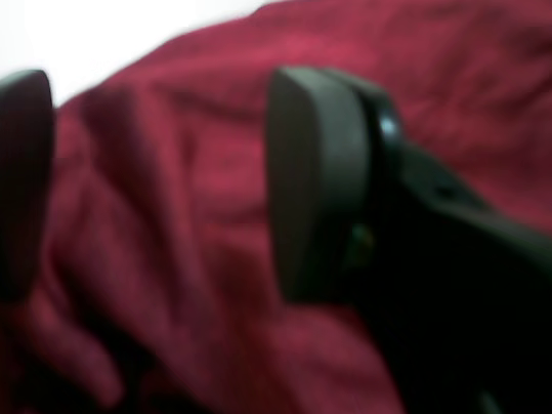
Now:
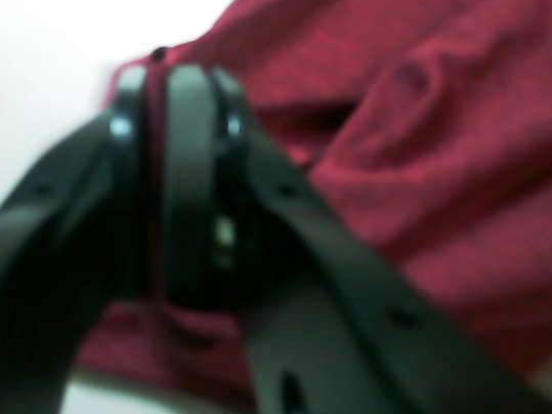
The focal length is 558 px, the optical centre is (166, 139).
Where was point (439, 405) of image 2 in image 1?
on the gripper
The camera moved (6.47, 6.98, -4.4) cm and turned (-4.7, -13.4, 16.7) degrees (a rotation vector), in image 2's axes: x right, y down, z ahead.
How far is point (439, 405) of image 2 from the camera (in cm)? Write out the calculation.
Same point in image 1: it moves with the camera, so can't triangulate
Estimated depth ≈ 5.0 cm
